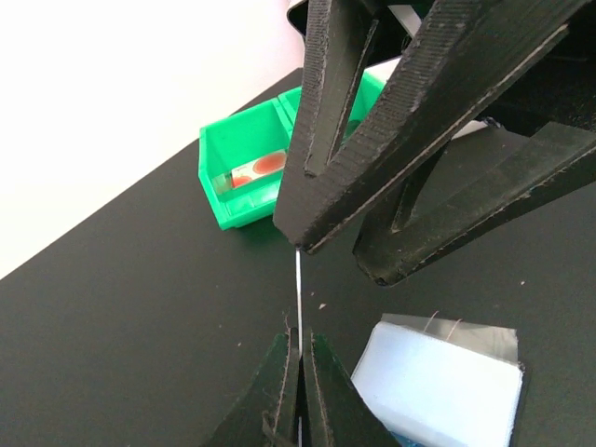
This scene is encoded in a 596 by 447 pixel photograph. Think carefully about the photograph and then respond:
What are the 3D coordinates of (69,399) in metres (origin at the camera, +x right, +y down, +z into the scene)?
(-0.211, 0.160, 0.333)

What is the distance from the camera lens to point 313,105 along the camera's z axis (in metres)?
0.083

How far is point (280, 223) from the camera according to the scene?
8.6 centimetres

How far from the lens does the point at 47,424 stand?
1.050 ft

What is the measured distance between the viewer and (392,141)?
0.209 feet

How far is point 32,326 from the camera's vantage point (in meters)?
0.433

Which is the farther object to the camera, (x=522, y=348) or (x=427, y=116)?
(x=522, y=348)

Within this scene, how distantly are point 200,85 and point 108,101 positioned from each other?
0.176m

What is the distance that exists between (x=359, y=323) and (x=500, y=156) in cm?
24.8

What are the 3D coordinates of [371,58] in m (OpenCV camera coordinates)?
(0.020, -0.047, 0.101)

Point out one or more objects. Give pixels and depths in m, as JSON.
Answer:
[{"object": "green-and-grey compartment tray", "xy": [216, 199], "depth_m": 0.409}]

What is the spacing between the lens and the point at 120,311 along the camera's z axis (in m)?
0.401

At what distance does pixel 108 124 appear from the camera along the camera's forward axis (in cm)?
59.8

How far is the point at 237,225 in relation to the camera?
0.431 metres

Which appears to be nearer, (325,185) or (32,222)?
(325,185)

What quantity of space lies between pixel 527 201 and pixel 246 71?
2.517 feet

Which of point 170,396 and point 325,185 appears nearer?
point 325,185

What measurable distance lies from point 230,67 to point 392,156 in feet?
2.464
